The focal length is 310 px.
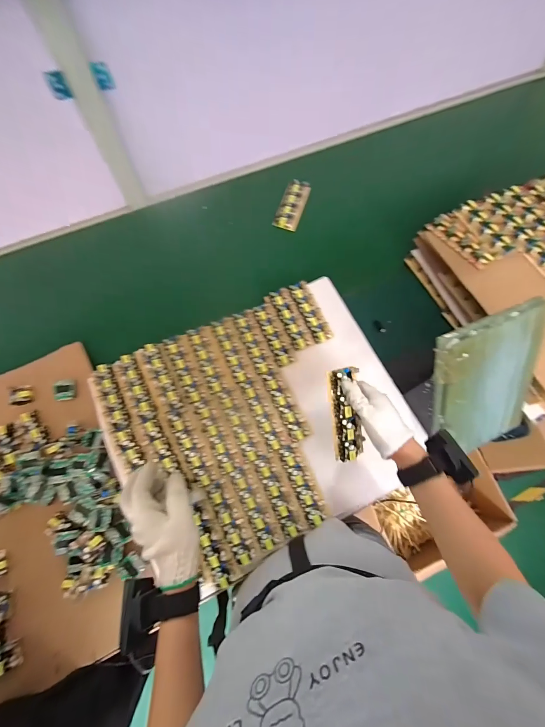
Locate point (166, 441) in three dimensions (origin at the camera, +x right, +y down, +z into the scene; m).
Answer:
(-0.177, 0.134, 0.519)

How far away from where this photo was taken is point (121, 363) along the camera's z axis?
1.873 ft

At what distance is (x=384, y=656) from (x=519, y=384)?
0.48 m

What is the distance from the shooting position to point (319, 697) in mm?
187

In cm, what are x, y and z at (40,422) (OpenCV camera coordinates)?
(-41.1, 10.7, 55.9)

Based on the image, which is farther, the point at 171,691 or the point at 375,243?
the point at 375,243

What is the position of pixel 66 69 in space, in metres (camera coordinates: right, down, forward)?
(-0.308, -0.440, 0.514)

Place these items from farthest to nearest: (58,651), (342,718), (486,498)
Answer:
(486,498)
(58,651)
(342,718)

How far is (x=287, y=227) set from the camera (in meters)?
0.73

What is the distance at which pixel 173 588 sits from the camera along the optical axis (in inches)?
13.35

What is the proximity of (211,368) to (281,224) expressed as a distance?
0.39m

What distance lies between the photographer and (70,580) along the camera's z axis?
1.525 ft

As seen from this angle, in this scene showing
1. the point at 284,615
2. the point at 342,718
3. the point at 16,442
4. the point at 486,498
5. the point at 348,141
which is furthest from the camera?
the point at 486,498

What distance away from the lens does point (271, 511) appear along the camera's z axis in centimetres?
49.8

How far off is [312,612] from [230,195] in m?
0.80

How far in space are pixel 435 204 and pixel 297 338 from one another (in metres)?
0.88

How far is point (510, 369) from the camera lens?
0.47m

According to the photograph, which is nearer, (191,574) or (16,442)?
(191,574)

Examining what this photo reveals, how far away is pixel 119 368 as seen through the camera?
57.2cm

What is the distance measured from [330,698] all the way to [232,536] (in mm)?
310

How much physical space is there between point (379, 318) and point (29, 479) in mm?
803

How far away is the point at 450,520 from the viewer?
13.60 inches

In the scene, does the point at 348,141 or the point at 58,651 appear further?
the point at 348,141
